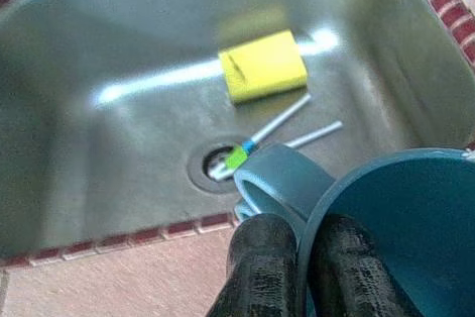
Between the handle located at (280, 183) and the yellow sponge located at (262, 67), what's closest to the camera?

The handle

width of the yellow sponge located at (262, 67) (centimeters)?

9.5 centimeters

